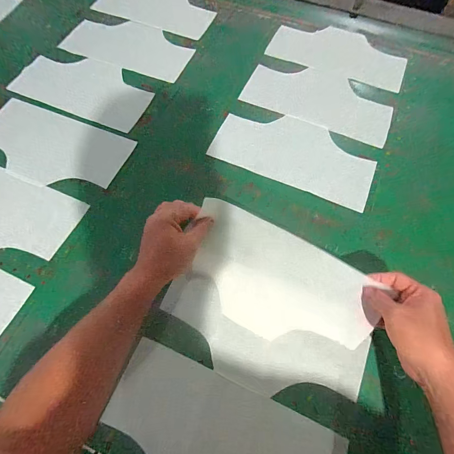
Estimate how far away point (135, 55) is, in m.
0.72
